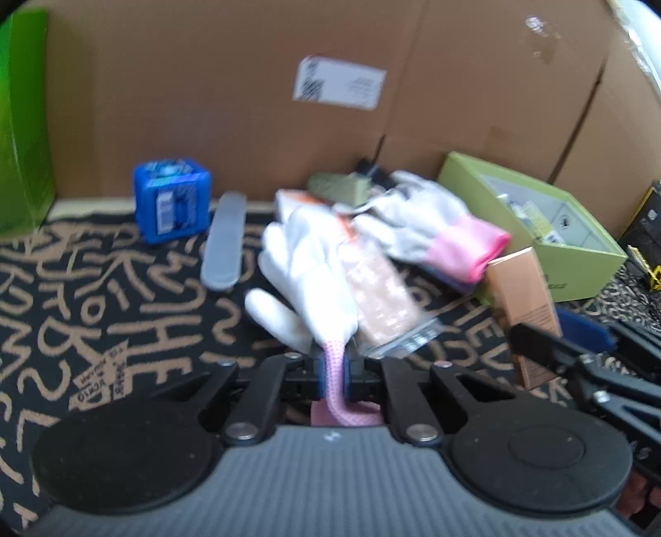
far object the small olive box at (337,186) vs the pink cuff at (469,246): small olive box
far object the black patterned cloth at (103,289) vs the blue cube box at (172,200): blue cube box
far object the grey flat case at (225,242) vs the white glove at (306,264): grey flat case
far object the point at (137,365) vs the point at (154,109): point at (154,109)
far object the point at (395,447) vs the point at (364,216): point at (364,216)
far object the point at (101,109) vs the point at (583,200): point at (583,200)
